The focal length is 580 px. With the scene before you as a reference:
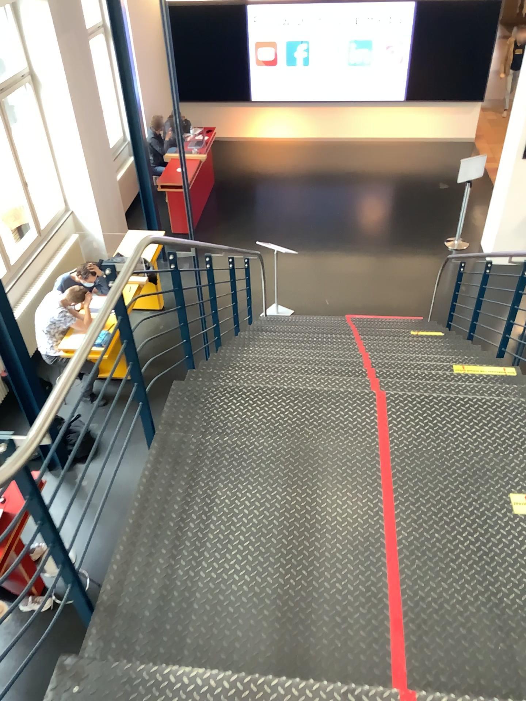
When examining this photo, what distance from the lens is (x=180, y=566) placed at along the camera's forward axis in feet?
7.66

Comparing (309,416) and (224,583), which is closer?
(224,583)

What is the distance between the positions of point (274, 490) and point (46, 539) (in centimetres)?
102

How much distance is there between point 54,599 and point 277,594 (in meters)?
0.81

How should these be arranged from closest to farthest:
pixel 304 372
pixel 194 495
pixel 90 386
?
pixel 90 386 < pixel 194 495 < pixel 304 372

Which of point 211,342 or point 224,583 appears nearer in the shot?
point 224,583

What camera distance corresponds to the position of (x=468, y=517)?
2461 millimetres

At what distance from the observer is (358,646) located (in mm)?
2066

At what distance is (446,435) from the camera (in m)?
2.83

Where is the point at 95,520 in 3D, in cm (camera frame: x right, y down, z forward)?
(-69, 74, 241)

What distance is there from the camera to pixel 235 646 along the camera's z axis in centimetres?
205

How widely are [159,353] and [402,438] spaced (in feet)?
4.38

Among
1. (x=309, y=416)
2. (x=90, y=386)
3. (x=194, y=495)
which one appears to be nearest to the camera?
(x=90, y=386)

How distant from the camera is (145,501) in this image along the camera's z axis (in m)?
2.58

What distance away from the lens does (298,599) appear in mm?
2211

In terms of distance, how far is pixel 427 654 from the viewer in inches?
80.4

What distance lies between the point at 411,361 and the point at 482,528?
169 cm

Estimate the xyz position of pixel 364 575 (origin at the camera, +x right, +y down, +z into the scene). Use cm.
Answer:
(40, 91, 228)

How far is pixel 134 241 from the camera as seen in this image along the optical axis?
2.49 meters

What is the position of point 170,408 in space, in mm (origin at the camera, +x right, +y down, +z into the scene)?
(-493, 348, 3109)

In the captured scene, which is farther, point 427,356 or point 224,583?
point 427,356

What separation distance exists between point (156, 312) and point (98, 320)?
3.06 feet

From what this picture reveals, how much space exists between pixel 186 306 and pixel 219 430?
1.06 m
